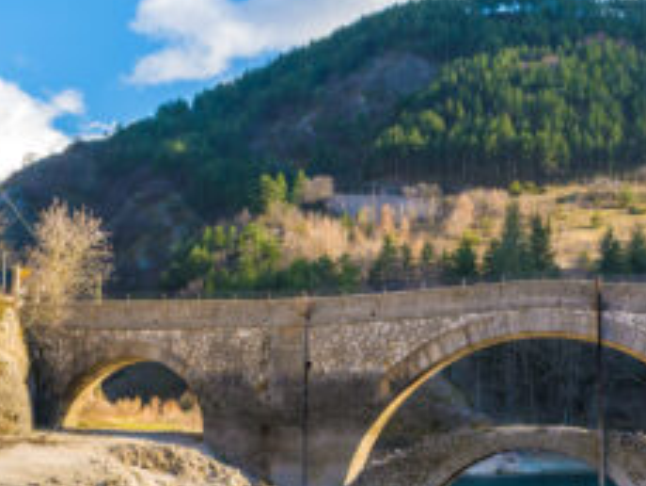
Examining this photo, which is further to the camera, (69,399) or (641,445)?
(69,399)

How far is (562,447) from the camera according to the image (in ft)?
116

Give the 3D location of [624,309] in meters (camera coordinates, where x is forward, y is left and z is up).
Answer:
(35.58, -9.80, -2.17)

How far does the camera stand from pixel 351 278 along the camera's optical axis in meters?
77.2

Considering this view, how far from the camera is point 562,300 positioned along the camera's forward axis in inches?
1420

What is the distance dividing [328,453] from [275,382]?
10.2ft

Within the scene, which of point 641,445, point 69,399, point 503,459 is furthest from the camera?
point 503,459

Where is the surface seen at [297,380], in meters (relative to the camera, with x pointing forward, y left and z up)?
(39.40, 0.80, -4.73)

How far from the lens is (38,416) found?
144 ft

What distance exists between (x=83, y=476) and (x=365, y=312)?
40.6 feet

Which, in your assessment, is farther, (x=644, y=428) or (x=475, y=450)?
(x=644, y=428)

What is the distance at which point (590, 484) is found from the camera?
193 ft

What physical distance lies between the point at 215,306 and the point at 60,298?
695cm

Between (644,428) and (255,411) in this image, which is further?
(644,428)

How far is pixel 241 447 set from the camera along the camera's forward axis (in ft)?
131

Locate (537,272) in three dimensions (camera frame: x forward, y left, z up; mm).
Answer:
(68951, -13324, -1853)

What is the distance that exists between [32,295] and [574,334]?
71.2 feet

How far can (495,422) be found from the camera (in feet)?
244

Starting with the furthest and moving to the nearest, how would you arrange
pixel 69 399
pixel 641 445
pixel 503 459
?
1. pixel 503 459
2. pixel 69 399
3. pixel 641 445

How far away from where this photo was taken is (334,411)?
3866cm

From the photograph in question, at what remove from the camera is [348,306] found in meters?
39.2

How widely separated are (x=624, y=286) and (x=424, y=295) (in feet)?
22.3

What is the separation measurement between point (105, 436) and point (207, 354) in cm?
431
